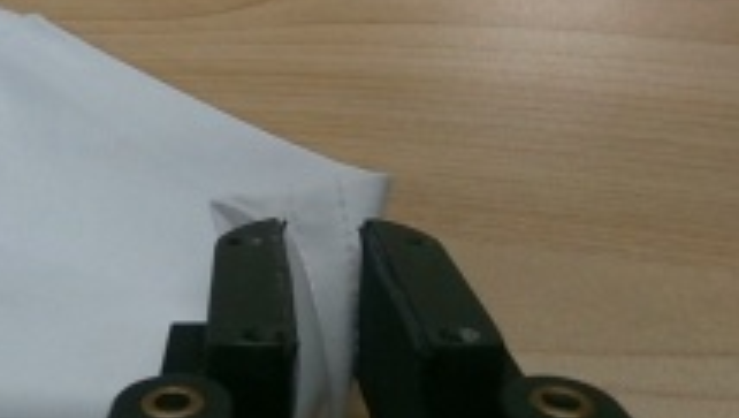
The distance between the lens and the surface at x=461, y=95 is 6.2 inches.
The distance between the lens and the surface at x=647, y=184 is 5.7 inches.
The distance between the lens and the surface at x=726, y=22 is 6.6 inches.
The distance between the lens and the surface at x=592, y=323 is 5.1 inches.
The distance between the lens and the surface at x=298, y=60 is 6.5 inches.
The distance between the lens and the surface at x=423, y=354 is 2.9 inches.
